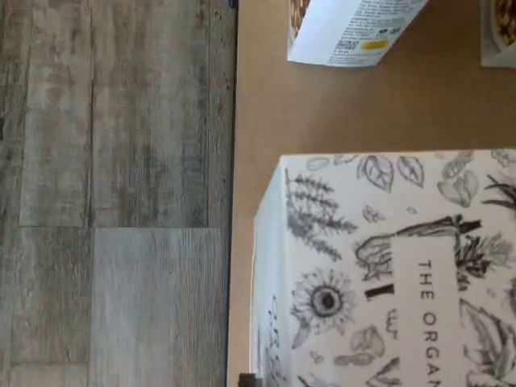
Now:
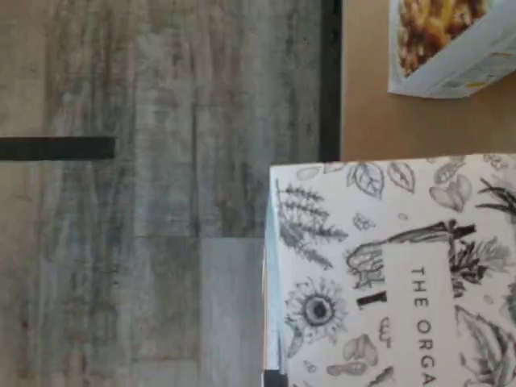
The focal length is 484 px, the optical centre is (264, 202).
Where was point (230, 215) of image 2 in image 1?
[129, 203]
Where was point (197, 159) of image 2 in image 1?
[94, 141]
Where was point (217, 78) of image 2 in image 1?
[119, 54]
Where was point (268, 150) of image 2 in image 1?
[175, 132]
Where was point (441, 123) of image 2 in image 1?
[345, 95]
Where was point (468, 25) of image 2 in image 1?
out of view
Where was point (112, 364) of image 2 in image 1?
out of view
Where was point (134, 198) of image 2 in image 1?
[21, 183]
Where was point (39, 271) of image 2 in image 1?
out of view
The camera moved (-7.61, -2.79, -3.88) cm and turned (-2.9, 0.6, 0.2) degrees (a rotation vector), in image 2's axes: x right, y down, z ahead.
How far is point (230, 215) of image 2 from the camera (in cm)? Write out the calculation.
Match in image 1: (129, 203)
Lens distortion: small
With the camera's turn undone = (129, 203) rotated by (2.9, -0.6, -0.2) degrees = (123, 179)
Parallax in x = 123 − 230 = -107 px
Pixels from centre = 123 − 264 = -141 px
Depth = (focal length × move right − pixels from centre × move ahead) / parallax = (484 × (-7.61) − (-141) × (-3.88)) / (-107) = (-3683.24 − 547.08) / (-107) = -4230.32 / (-107) = 39.5 cm
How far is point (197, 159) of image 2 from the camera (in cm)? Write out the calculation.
Match in image 1: (94, 141)
Lens distortion: small
With the camera's turn undone = (94, 141) rotated by (2.9, -0.6, -0.2) degrees = (87, 116)
Parallax in x = 87 − 197 = -110 px
Pixels from centre = 87 − 264 = -177 px
Depth = (focal length × move right − pixels from centre × move ahead) / parallax = (484 × (-7.61) − (-177) × (-3.88)) / (-110) = (-3683.24 − 686.76) / (-110) = -4370 / (-110) = 39.7 cm
